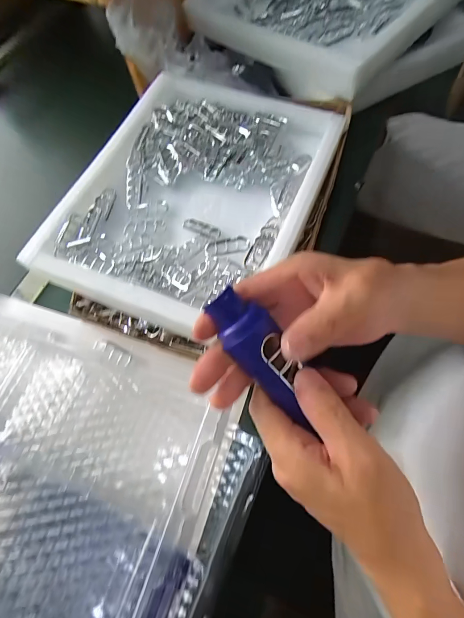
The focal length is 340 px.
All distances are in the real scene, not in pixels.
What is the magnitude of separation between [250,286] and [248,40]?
489mm

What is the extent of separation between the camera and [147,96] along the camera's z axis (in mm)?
476

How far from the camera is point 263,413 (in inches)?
9.08

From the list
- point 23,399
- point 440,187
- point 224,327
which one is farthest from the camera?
point 440,187

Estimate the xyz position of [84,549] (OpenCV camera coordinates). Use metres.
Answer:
(-0.117, 0.190, 0.267)

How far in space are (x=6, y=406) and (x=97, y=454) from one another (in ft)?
0.37

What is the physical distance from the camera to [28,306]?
0.44 meters

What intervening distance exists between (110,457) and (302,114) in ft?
1.53

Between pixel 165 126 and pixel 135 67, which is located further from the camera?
pixel 135 67

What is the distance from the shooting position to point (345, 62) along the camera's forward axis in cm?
47.0

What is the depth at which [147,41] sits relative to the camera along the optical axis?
0.50 m

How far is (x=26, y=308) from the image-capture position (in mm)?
438

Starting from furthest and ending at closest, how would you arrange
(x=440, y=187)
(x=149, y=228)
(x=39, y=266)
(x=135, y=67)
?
1. (x=440, y=187)
2. (x=135, y=67)
3. (x=149, y=228)
4. (x=39, y=266)

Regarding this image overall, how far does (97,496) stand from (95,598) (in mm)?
68

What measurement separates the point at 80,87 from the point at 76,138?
10.7 centimetres

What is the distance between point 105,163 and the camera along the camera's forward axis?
44.4 centimetres

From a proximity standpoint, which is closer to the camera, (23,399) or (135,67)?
(23,399)

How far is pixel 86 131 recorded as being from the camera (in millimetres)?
692

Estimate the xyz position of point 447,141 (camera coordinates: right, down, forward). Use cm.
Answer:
(58.2, -45.4, 91.1)

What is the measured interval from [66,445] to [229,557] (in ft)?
0.58

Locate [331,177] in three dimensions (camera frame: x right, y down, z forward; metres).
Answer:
(0.129, -0.169, 0.434)

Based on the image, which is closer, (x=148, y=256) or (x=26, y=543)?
(x=26, y=543)

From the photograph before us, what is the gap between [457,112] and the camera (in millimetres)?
1125
